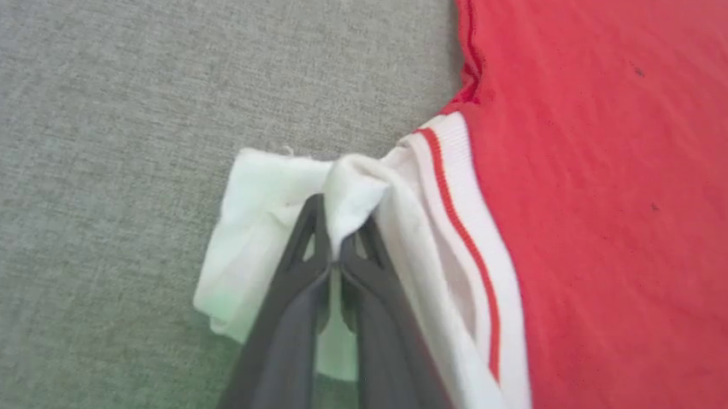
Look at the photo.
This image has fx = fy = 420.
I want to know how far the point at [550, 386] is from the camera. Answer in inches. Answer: Around 4.5 inches.
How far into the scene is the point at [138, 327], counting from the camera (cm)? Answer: Around 9.5 centimeters.
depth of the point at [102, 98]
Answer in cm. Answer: Around 10.8 centimeters.
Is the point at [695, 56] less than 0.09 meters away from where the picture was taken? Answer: No.
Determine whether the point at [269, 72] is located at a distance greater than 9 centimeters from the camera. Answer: Yes.
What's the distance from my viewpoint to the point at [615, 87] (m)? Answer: Around 0.172 meters.
